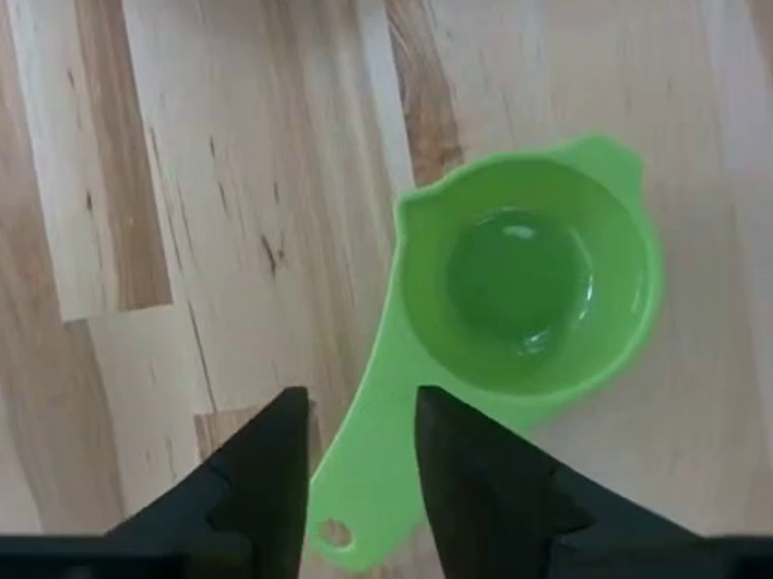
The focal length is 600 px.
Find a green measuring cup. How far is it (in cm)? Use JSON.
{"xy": [526, 282], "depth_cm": 18.5}
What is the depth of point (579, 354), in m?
0.172
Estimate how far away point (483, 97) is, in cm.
18.6
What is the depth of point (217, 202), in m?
0.205
